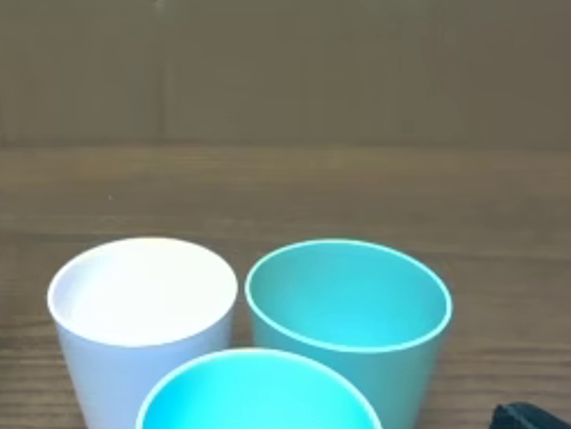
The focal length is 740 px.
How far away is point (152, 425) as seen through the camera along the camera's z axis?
0.785 ft

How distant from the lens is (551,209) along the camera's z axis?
55.0 cm

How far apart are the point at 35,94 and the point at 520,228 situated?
391 mm

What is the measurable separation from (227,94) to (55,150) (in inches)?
6.22

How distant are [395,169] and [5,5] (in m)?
0.341

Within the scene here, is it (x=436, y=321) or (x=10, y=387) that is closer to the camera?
(x=436, y=321)

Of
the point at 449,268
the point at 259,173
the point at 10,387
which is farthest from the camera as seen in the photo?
the point at 259,173

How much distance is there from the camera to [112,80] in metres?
0.604

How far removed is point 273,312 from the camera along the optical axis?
33.1 cm

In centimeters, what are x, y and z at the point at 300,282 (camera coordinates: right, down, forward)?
(0.5, 3.0, 33.6)

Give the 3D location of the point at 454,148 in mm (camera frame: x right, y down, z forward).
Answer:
(131, -54, 635)

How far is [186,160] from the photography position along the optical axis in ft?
1.998

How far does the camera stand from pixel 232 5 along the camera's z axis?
22.66 inches

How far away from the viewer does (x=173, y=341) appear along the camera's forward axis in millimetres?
272

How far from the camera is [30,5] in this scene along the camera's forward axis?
57.0 cm

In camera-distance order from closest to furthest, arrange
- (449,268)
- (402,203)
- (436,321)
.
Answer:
(436,321)
(449,268)
(402,203)

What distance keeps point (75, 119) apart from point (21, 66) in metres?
0.065

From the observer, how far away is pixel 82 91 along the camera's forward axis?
0.609 m

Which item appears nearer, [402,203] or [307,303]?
[307,303]

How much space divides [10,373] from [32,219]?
16.7cm

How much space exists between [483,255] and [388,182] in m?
0.108

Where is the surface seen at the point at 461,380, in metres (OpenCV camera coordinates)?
(0.083, 0.081, 0.392)

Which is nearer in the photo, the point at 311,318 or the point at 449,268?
the point at 311,318
